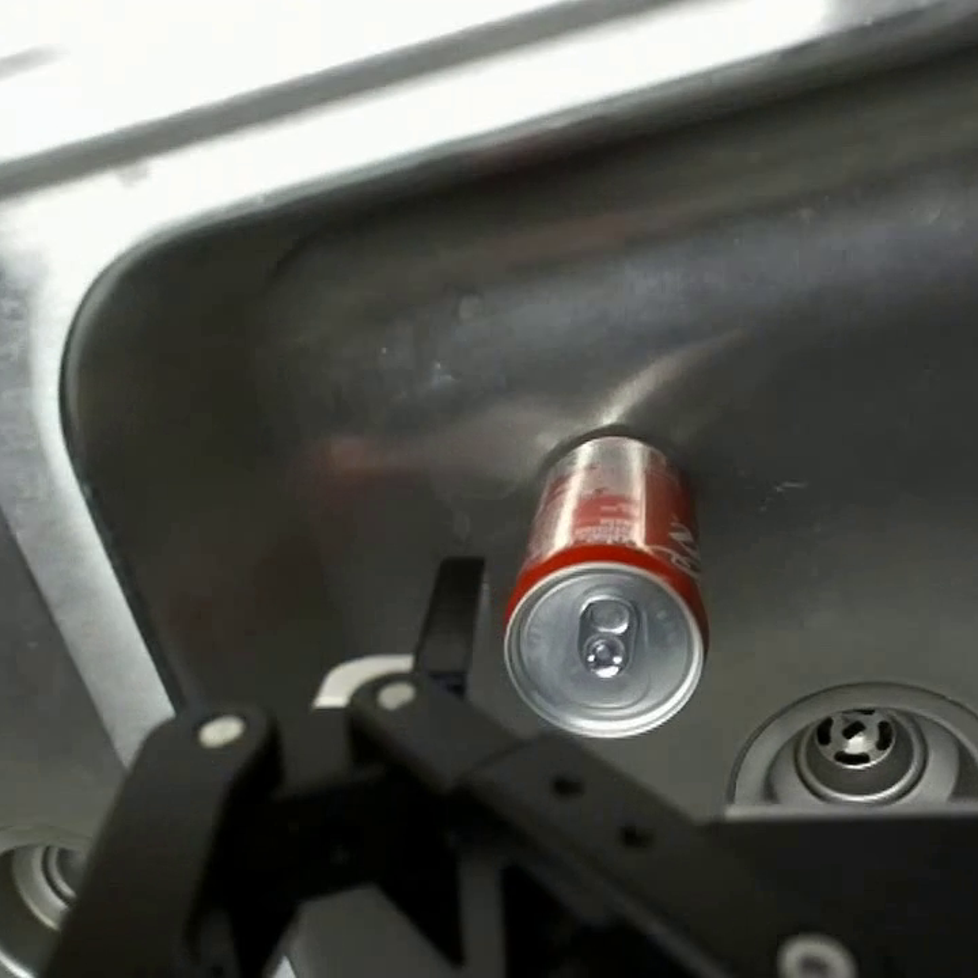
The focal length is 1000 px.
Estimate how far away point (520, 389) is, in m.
0.36
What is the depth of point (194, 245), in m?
0.22
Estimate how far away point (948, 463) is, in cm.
35.2
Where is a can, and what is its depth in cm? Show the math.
Location: (605, 616)
Edge pixels: (518, 576), (699, 596)
Apparent span = sqrt((699 - 518)**2 + (596 - 576)**2) = 182 px
Physical span ~ 5.0 cm
Depth = focal length * physical span / apparent span = 1000 * 5.0 / 182 = 27.5 cm
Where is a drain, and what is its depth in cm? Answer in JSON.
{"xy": [870, 745], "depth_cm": 39.8}
